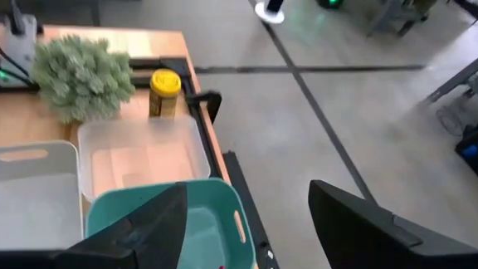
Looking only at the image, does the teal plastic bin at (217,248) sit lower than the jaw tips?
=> yes
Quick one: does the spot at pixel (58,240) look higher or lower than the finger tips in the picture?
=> lower
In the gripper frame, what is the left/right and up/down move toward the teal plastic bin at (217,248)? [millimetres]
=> left by 17 / down by 237
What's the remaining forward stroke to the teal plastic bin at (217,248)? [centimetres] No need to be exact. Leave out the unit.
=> 24
